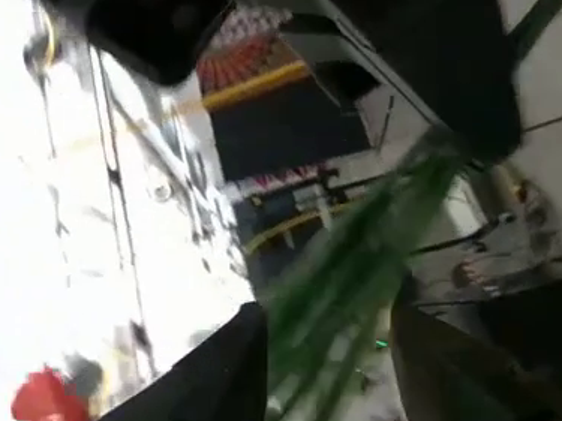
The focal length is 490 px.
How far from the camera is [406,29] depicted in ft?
0.365

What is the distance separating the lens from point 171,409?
6.0cm

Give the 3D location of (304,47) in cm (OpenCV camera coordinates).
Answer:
(0.8, -5.2, 15.7)

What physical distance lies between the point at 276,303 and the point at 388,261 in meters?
0.029

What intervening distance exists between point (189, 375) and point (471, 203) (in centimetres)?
304.4

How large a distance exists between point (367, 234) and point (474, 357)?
0.150 feet

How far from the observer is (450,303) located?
2422mm

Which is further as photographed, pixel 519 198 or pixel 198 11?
pixel 519 198

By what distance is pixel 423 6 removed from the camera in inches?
4.32

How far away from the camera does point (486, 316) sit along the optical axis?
226.8 centimetres

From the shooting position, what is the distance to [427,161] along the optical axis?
117 millimetres

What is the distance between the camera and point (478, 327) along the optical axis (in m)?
2.257

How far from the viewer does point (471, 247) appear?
3.012 metres

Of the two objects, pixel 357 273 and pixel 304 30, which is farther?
pixel 304 30

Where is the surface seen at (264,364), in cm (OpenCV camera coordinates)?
(-0.3, 2.7, 8.5)

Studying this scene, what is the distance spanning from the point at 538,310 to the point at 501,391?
2.505 m

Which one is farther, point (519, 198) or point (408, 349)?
point (519, 198)

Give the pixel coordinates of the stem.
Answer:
(336,316)
